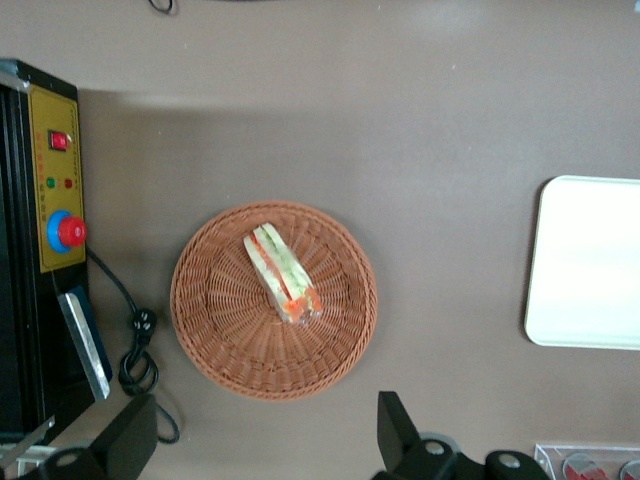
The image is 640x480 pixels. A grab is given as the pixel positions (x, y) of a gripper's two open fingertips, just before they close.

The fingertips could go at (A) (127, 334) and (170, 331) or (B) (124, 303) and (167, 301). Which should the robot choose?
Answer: A

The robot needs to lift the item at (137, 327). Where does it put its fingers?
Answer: [[130, 337], [162, 339]]

